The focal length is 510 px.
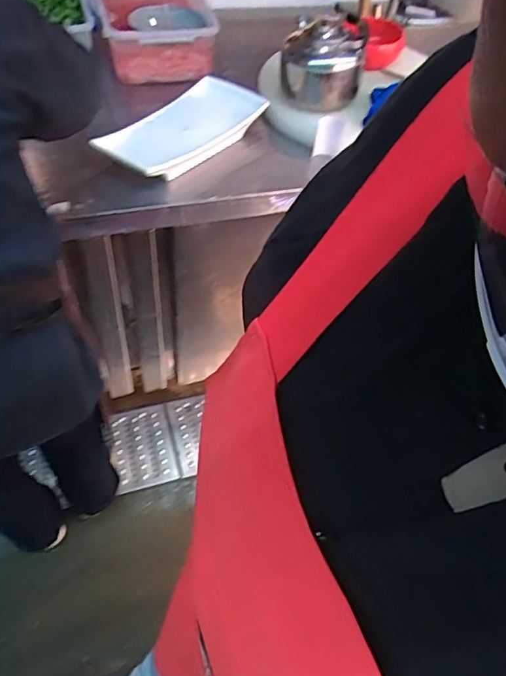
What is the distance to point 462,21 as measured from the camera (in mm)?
1465

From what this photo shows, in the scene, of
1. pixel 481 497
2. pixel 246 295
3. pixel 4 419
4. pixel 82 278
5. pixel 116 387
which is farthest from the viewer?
pixel 116 387

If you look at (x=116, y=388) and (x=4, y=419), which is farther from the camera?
(x=116, y=388)

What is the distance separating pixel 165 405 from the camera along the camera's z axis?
150.9 cm

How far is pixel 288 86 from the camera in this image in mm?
1031

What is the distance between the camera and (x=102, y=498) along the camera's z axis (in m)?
1.318

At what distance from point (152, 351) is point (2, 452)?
0.538 meters

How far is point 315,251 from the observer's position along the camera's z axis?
275mm

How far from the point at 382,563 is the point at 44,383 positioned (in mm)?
593

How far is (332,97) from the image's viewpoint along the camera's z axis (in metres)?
1.057

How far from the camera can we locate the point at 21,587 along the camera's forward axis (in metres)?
1.158

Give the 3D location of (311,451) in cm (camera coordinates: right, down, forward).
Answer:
(2.8, 5.5, 24.9)

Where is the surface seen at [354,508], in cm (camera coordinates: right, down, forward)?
(4.5, 7.6, 22.8)

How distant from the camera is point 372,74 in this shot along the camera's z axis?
1137 mm

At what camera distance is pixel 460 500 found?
19.9 centimetres

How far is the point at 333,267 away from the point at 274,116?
2.905 feet

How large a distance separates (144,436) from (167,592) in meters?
0.421

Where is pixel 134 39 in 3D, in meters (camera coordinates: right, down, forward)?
(-0.247, -0.620, 1.051)

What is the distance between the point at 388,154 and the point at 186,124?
33.07 inches

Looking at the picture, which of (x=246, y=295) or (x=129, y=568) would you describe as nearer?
(x=246, y=295)

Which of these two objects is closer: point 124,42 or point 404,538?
point 404,538

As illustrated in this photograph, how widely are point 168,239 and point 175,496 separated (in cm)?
73.7

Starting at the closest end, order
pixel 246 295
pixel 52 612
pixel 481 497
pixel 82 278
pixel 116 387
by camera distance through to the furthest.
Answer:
pixel 481 497
pixel 246 295
pixel 82 278
pixel 52 612
pixel 116 387
